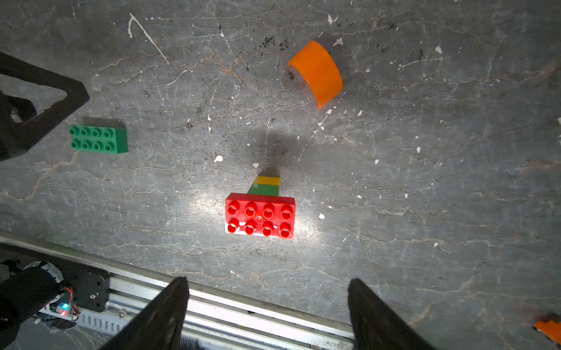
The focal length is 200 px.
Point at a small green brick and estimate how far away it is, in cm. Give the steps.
Pixel: (90, 139)
Edge pixels: (97, 152), (99, 127)
Span in the image = sqrt((99 - 97)^2 + (152 - 127)^2) = 25 px
True span: about 3.1 cm
Distance = focal length * true span / span in the image = 200 * 3.1 / 25 = 24.8 cm
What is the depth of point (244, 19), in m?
0.233
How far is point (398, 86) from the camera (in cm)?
23.4
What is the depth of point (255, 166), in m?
0.268
